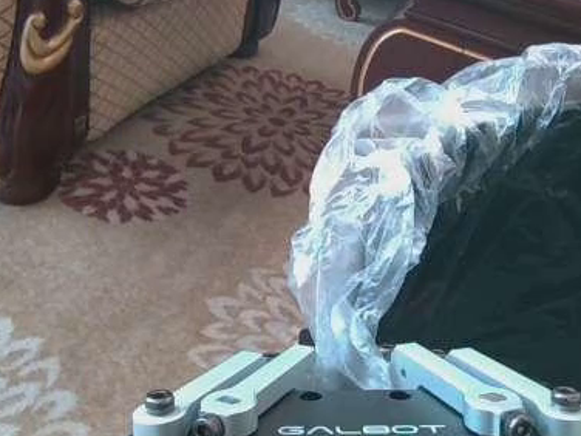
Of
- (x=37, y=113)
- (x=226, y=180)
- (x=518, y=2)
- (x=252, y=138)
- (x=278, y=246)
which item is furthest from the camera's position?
(x=252, y=138)

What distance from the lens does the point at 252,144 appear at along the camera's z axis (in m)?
1.241

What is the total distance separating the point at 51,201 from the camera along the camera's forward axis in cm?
96.2

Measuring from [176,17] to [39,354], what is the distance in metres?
0.679

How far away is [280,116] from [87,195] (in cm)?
51.8

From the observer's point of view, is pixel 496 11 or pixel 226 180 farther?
pixel 226 180

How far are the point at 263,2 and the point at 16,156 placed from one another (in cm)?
83.5

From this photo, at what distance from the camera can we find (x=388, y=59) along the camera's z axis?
0.747 m

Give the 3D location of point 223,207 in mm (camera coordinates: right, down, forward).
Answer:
(-115, -18, 1049)

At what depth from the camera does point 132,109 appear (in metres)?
1.130

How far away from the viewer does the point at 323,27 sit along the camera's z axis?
6.377 feet

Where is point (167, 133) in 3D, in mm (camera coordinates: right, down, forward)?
(-241, -166, 1199)

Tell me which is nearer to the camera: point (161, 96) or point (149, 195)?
point (149, 195)

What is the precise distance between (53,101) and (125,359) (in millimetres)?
381

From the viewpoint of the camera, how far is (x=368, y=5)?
7.312 feet

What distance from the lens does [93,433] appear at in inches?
26.39

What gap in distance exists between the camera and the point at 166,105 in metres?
1.289

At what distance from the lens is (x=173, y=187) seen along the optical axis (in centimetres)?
106.3

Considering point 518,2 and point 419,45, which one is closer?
point 518,2

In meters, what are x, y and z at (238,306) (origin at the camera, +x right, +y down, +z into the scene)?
(-0.073, 0.125, 0.869)

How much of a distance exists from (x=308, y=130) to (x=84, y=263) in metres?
0.633

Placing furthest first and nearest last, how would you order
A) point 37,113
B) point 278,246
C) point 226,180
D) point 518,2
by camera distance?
point 226,180
point 278,246
point 37,113
point 518,2

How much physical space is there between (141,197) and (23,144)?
0.715 feet
